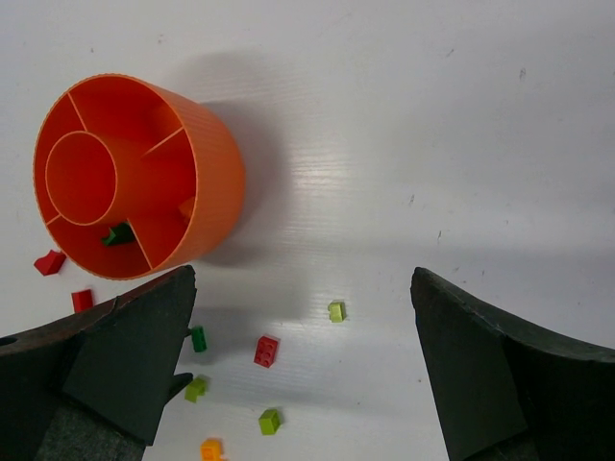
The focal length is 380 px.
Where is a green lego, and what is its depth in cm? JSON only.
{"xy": [270, 423], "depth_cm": 34.4}
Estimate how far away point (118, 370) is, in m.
0.093
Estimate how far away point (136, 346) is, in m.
0.102
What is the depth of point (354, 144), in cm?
31.3
